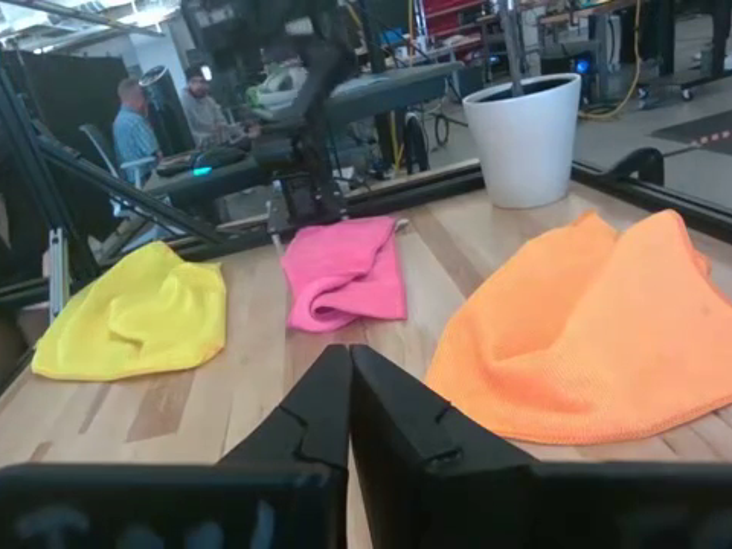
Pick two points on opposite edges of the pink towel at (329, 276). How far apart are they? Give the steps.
Real size ≈ 12.4 cm
Edges: (288, 282), (398, 268)
Size in pixels = √((398 - 288)² + (282 - 268)²) = 111 px
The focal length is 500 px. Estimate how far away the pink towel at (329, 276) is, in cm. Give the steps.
Distance = focal length × real size / size in pixels = 500 × 12.4 / 111 = 55.9 cm
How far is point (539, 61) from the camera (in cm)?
494.1
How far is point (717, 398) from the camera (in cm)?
28.3
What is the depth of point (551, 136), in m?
0.573
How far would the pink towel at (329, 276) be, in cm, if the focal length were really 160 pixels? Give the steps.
Distance = focal length × real size / size in pixels = 160 × 12.4 / 111 = 17.9 cm
